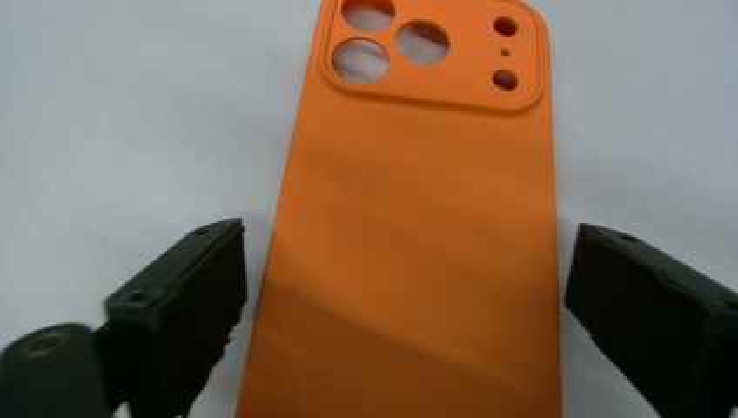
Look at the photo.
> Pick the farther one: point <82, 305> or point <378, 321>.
Point <82, 305>.
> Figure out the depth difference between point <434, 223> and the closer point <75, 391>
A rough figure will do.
0.04 m.
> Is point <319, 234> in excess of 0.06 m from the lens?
Yes.
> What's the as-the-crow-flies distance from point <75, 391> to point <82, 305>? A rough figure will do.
0.07 m.
